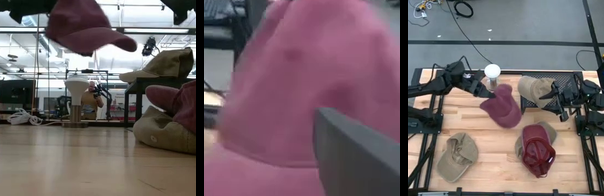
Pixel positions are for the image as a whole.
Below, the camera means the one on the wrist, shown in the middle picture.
1. From where the camera stands, is the point at (235, 6) or the point at (385, 189) closer?
point at (385, 189)
2. Camera distance of the point at (358, 130)? (Unit: cm) Leave out the unit.
9.5
3. Distance of the point at (238, 38) from the lens? (Unit: cm) Leave out the unit.
118.4
4. What distance separates the point at (208, 27) from the camera? (Unit: cm) Leave out the unit.
121.6
